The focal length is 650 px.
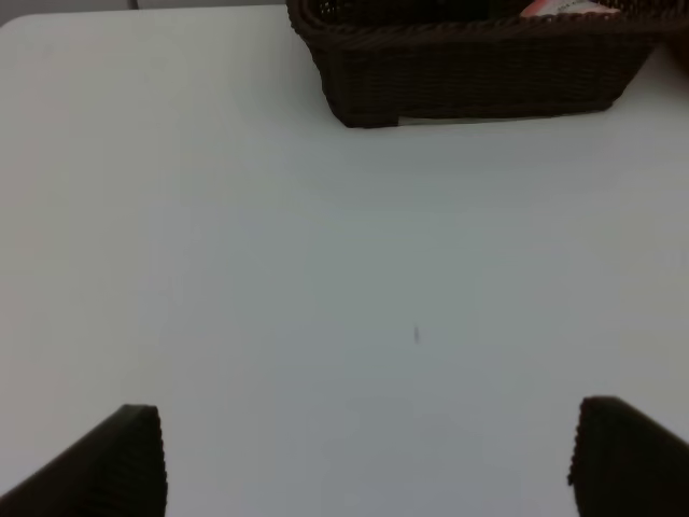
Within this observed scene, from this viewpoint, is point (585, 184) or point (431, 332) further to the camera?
point (585, 184)

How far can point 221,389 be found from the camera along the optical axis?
0.423 metres

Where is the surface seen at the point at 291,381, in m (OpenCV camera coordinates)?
(-0.034, 0.083, 0.426)

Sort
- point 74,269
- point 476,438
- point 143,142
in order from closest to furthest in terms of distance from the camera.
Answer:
point 476,438, point 74,269, point 143,142

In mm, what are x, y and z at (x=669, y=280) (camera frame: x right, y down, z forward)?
(235, 19, 478)

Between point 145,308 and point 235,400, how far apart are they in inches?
3.91

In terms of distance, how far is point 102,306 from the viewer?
463 millimetres

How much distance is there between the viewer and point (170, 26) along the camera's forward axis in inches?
26.86

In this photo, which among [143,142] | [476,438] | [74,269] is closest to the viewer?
[476,438]

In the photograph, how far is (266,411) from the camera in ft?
1.353

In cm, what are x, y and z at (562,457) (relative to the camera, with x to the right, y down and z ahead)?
(13.1, 12.1, 39.5)

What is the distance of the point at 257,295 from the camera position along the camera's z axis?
18.45 inches

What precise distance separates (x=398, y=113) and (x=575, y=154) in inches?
6.03

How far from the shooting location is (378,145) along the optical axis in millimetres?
568

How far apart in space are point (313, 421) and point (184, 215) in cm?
20.4

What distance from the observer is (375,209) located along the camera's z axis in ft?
1.712

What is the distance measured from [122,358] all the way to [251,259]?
11.4 centimetres

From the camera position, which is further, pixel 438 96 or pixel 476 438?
pixel 438 96

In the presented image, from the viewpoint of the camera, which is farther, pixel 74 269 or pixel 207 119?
pixel 207 119

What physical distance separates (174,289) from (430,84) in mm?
256

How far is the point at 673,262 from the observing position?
48.8 centimetres

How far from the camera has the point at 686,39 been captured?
0.589 m

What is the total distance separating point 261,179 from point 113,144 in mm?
136
